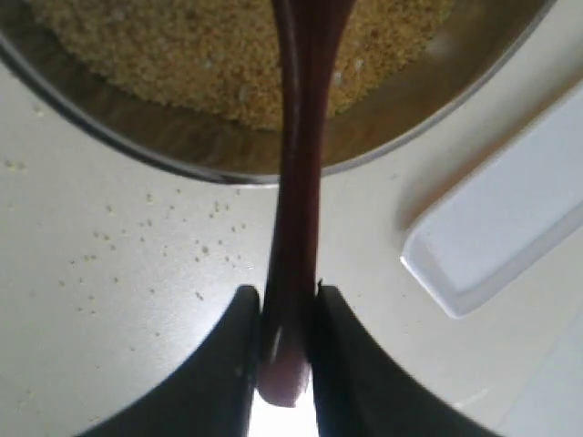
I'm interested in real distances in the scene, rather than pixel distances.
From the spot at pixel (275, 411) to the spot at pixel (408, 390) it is three hundred thirty-six millimetres.
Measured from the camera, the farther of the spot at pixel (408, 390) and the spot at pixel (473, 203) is the spot at pixel (473, 203).
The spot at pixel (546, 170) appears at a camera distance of three hundred twenty-five millimetres.
